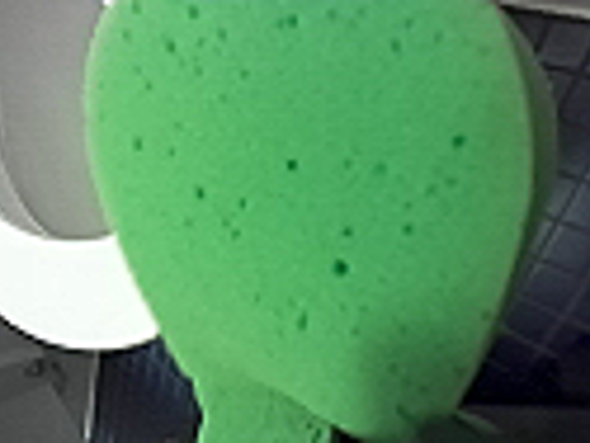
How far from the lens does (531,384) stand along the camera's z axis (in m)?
0.496

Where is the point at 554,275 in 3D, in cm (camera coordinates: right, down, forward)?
(30.4, 6.3, 47.2)

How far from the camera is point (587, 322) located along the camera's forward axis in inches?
17.96

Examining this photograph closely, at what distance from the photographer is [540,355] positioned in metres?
0.488

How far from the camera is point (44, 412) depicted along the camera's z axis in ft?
3.326

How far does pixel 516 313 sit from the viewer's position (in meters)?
0.502

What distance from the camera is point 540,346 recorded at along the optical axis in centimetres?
48.8

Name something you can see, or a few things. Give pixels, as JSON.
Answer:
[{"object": "sponge", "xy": [309, 214]}]

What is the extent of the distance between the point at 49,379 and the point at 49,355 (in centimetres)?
7.0

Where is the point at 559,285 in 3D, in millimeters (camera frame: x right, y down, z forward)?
(309, 74, 470)

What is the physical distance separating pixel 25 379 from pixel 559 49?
124.4cm

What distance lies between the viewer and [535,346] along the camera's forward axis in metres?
0.491

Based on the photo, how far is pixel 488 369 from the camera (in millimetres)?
528
